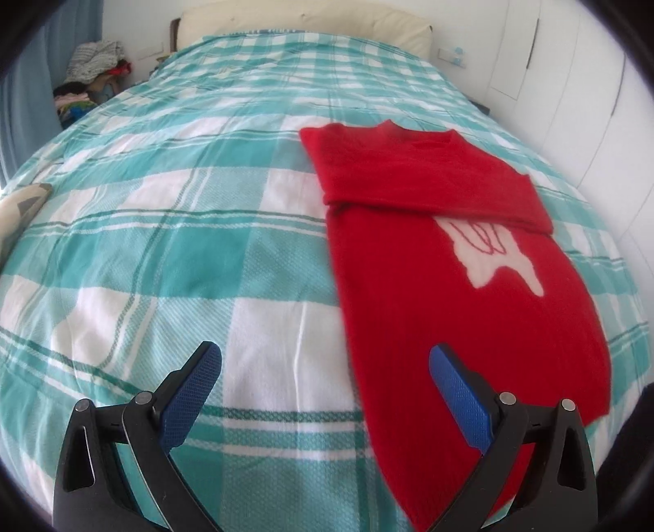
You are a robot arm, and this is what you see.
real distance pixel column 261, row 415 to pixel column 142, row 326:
0.106 meters
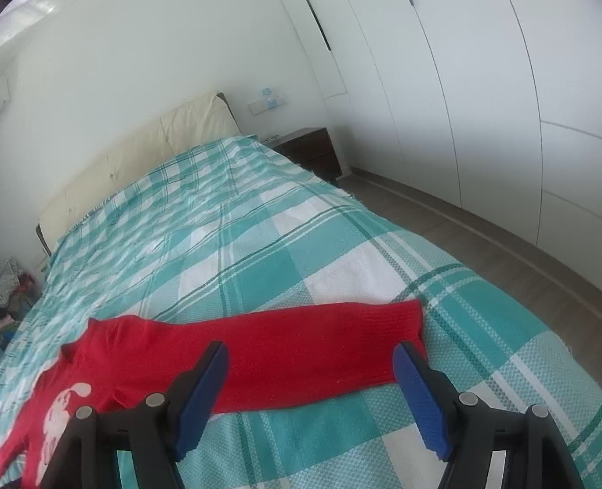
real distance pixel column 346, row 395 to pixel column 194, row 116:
1.700 meters
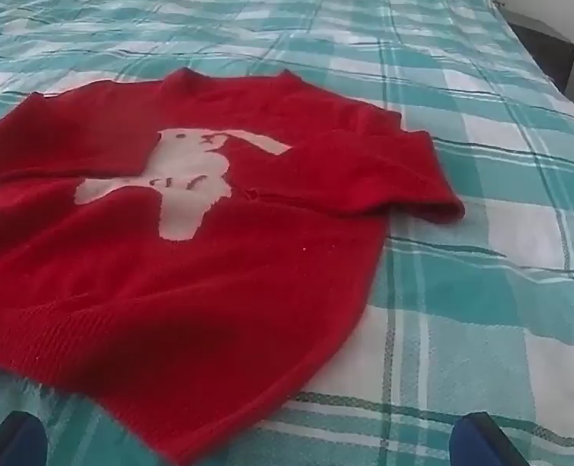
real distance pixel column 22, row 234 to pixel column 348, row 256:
0.246 meters
